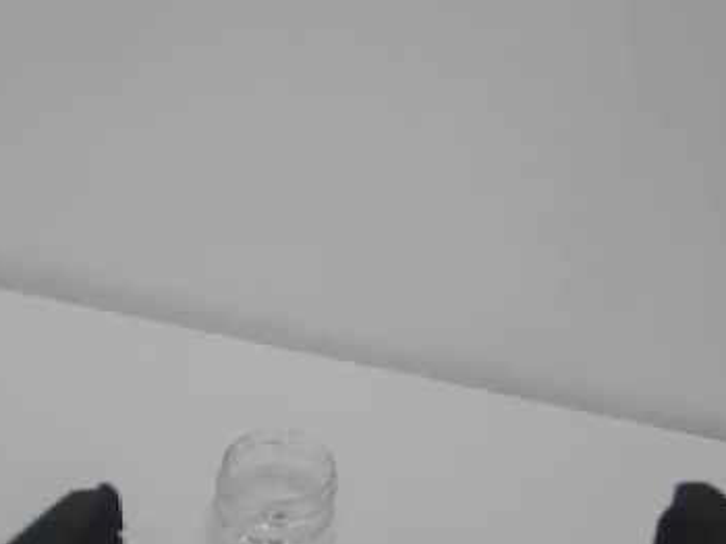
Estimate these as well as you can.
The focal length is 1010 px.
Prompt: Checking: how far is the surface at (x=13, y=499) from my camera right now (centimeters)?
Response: about 45.8 centimeters

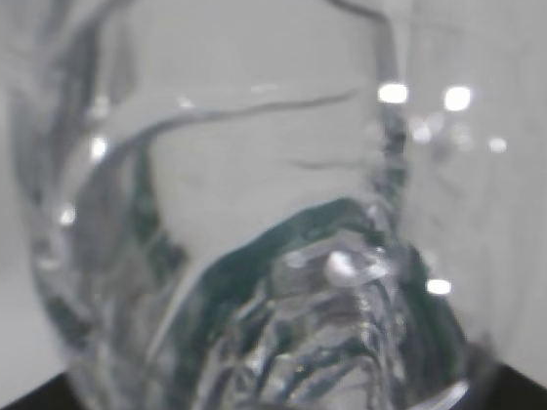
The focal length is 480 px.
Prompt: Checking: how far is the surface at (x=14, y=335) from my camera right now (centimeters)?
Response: about 22.7 centimeters

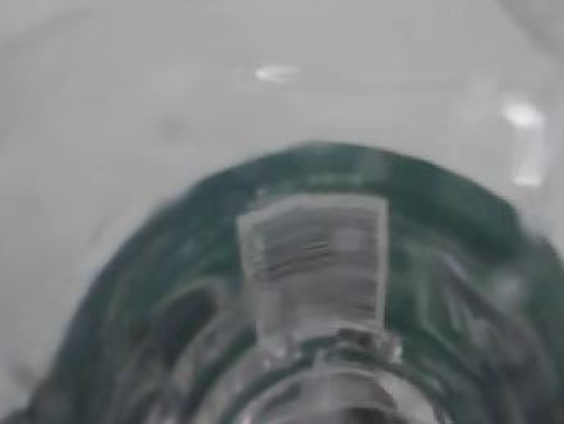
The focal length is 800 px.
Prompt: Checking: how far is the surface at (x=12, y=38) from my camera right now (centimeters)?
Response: about 35.2 centimeters

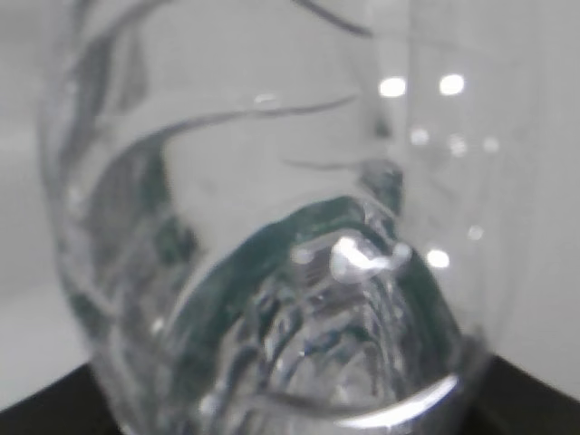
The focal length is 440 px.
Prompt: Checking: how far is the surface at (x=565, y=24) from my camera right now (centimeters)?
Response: about 36.7 centimeters

